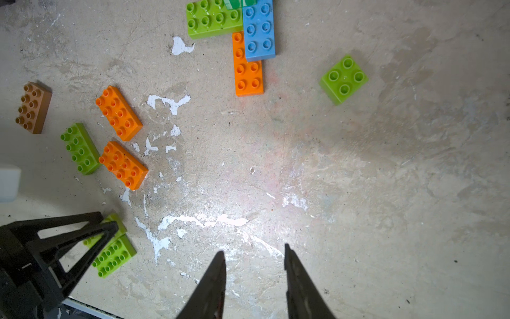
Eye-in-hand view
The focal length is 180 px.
Q1. I need the lime green brick at (344, 79) at the orange brick at (123, 118). Do I move it left or right in the picture?
Options: left | right
A1. left

Q2. Would the gripper, opening to 17 mm, be wide enough for the orange brick at (123, 118)?
Options: Yes | No
A2. No

